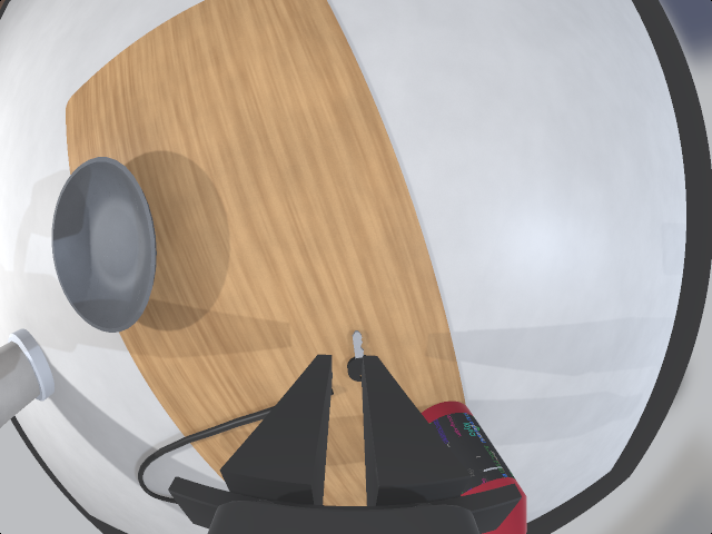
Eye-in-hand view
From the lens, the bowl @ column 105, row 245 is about fourteen centimetres away.
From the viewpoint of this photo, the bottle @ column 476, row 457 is thirteen centimetres away.
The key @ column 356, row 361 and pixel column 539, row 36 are thirty centimetres apart.
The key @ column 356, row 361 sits seventeen centimetres from the camera.
